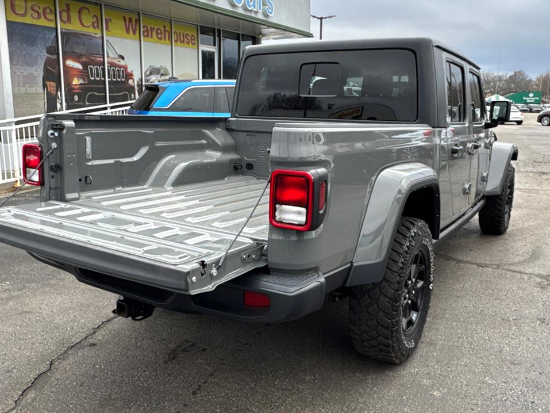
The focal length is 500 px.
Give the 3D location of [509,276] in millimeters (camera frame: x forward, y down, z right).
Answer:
(4873, 654, 2203)

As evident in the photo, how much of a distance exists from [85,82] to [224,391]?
407 inches

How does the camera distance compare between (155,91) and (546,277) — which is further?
(155,91)

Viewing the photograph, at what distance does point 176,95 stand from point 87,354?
18.6 ft

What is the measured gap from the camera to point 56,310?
388 cm

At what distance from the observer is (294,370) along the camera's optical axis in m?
3.12

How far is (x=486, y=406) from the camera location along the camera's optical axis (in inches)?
110

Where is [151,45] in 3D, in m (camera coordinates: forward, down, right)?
(13.37, -4.37, -3.35)

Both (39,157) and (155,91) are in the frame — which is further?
(155,91)

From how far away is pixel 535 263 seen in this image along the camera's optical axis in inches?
208

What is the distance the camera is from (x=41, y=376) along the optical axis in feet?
9.77

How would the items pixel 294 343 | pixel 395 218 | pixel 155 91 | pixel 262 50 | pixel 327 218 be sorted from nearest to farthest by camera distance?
pixel 327 218, pixel 395 218, pixel 294 343, pixel 262 50, pixel 155 91

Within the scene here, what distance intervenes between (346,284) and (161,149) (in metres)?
1.92

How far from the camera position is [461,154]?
13.8 ft

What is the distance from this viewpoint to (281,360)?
10.6 ft

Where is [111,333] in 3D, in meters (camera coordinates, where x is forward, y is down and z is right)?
(3.54, 0.89, -1.15)

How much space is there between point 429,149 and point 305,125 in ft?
4.36

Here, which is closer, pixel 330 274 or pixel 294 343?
pixel 330 274

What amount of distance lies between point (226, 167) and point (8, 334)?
2.10 metres

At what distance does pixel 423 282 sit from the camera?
3430 mm

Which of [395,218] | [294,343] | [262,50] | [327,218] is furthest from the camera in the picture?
[262,50]

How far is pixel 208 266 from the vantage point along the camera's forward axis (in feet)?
6.55

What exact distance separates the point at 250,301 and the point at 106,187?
1.65m
